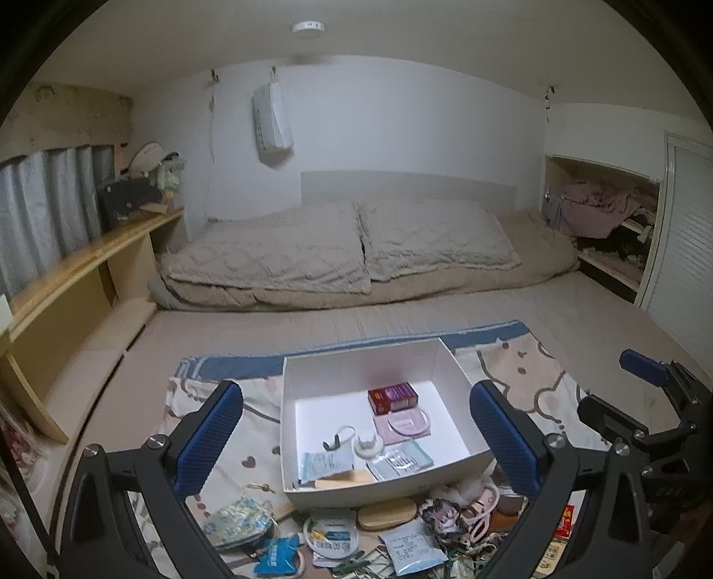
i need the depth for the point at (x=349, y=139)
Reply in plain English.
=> The estimated depth of the point at (x=349, y=139) from the camera is 103.3 cm.
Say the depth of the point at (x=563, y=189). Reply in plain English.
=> In this image, the depth of the point at (x=563, y=189) is roughly 118.9 cm.
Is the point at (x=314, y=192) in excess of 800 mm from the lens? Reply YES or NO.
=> YES.
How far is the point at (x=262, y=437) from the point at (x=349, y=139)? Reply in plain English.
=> The Euclidean distance from the point at (x=262, y=437) to the point at (x=349, y=139) measures 113.8 cm.
